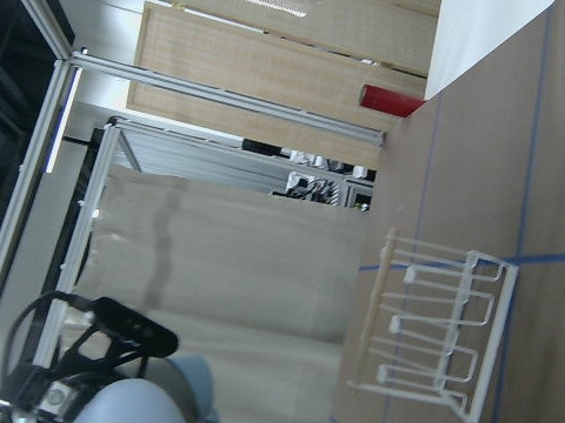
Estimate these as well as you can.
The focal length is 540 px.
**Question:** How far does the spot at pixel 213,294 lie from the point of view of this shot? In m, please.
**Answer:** 2.04 m

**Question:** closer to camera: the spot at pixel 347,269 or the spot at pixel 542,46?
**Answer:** the spot at pixel 542,46

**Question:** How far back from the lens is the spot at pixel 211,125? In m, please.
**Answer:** 2.04 m

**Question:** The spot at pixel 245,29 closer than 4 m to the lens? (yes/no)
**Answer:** yes

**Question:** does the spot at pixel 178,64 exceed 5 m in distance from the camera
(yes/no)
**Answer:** no

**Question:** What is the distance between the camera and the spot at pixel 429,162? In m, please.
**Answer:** 1.18 m

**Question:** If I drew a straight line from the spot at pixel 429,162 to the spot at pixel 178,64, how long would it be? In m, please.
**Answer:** 1.12 m

